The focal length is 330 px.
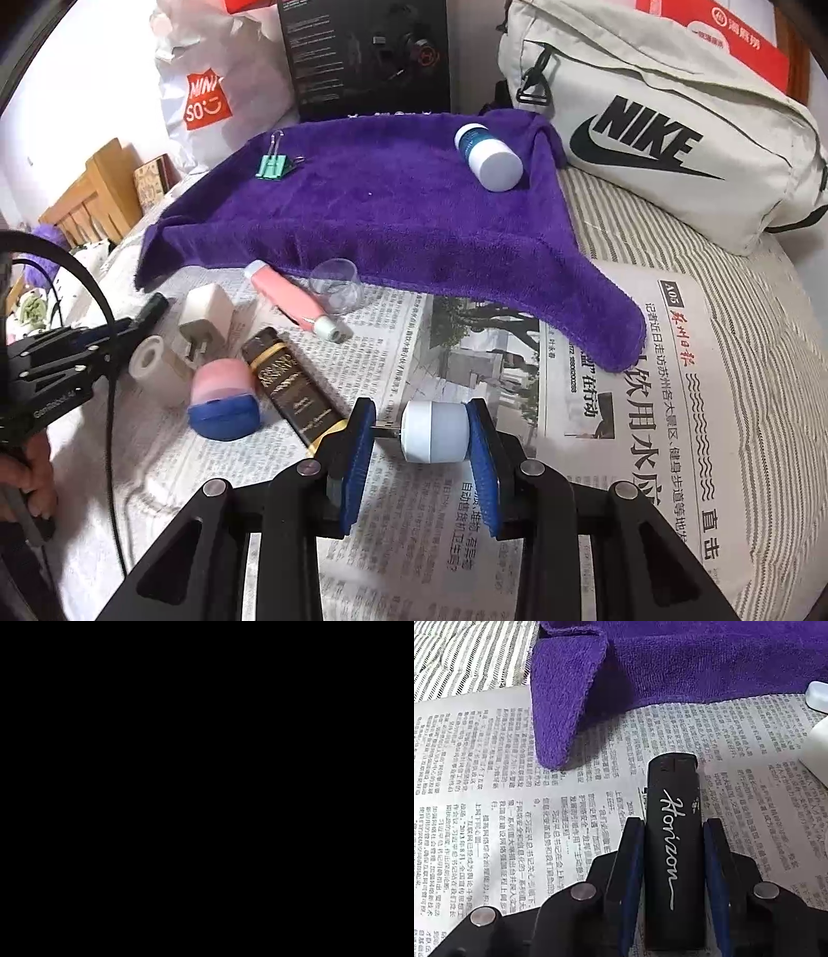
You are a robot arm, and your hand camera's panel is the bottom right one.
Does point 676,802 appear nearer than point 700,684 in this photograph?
Yes

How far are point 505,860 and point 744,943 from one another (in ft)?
0.32

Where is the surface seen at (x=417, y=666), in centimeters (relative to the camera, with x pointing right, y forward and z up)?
(-16.7, 21.4, 8.9)

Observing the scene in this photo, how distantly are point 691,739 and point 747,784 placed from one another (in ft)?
0.12

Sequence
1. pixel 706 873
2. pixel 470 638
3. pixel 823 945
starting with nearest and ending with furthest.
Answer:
1. pixel 823 945
2. pixel 706 873
3. pixel 470 638

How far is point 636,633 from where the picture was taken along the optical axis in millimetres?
200

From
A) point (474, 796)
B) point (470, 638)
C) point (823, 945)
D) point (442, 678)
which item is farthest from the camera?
point (470, 638)

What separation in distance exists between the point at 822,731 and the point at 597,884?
111mm

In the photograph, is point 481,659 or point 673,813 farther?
point 481,659

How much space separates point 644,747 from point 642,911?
7.6 centimetres

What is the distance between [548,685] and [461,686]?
0.315 feet

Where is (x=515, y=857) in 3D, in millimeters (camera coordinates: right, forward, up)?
(-43, 129, -29)

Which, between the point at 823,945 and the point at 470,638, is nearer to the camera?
the point at 823,945

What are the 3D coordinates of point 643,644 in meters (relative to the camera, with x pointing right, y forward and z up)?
(0.009, 0.138, 0.065)

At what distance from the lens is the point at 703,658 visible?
0.14m

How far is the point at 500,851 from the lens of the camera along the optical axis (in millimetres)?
130

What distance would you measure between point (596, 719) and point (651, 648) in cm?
4.5

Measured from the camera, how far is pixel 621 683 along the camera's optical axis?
0.15 m

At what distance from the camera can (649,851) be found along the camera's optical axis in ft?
0.38

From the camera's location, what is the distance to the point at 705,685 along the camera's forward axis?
157 mm

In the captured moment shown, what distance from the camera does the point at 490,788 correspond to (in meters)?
0.15

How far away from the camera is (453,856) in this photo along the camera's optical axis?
12.9 centimetres

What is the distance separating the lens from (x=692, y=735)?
6.15 inches
